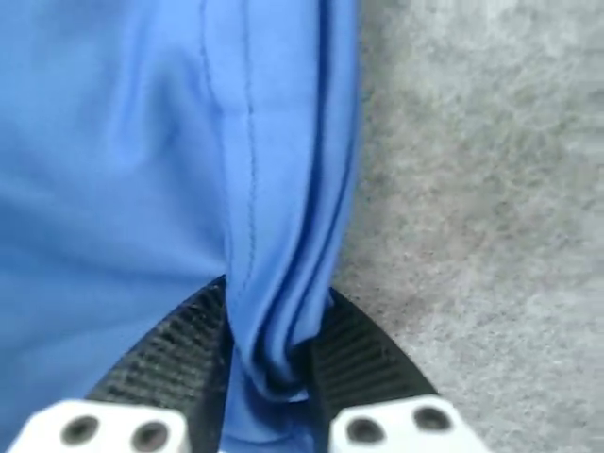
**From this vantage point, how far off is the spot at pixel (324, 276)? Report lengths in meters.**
0.101 metres

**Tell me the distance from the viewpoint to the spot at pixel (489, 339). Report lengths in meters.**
0.131 metres

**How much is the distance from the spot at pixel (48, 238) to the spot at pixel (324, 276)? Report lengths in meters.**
0.077 metres

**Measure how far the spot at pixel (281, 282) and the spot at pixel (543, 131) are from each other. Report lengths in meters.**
0.067 metres

